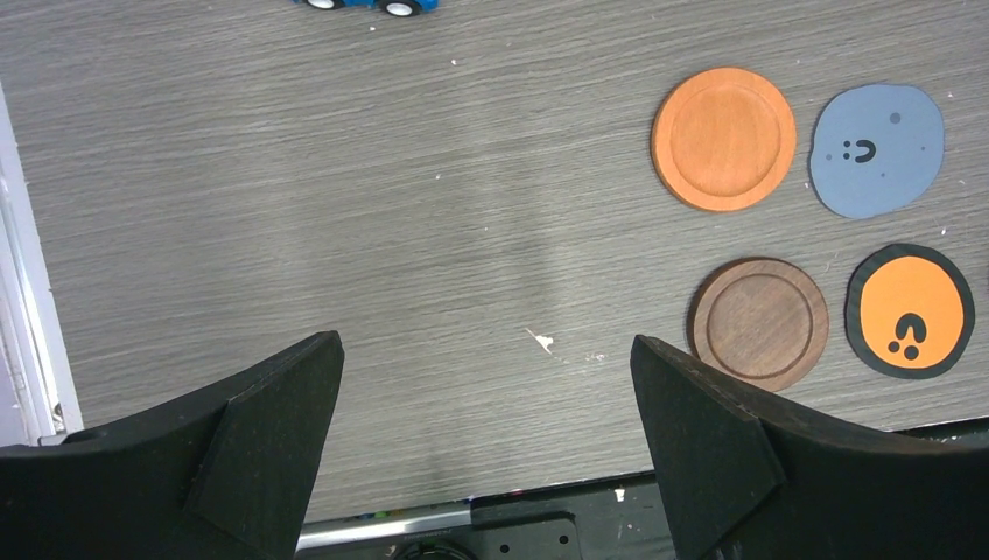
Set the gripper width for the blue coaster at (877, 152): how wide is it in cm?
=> 8.3
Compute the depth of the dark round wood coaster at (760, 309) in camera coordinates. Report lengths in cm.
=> 32.4
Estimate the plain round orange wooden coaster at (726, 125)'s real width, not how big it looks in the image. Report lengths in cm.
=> 9.1
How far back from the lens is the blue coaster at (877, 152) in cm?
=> 31.9
